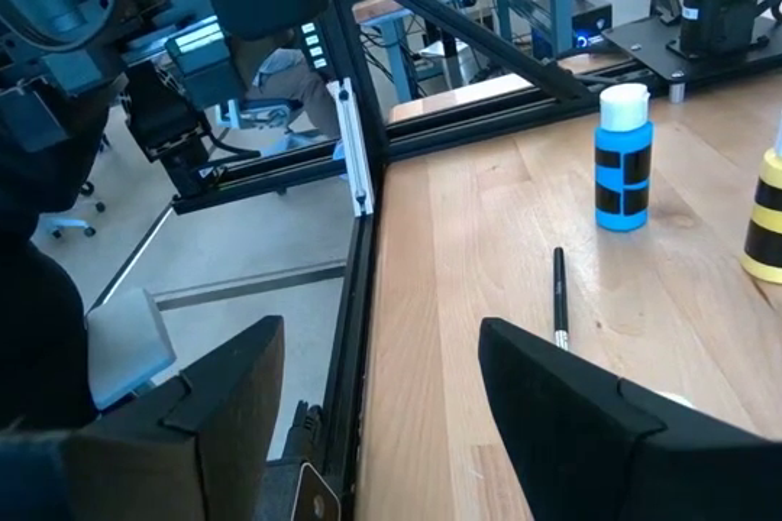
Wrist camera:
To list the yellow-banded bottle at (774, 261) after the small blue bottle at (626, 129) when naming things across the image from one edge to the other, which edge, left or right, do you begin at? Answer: left
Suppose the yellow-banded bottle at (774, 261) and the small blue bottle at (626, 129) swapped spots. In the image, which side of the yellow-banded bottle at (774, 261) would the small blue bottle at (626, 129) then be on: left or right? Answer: right
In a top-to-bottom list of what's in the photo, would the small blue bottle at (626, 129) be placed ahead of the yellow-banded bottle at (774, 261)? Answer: yes
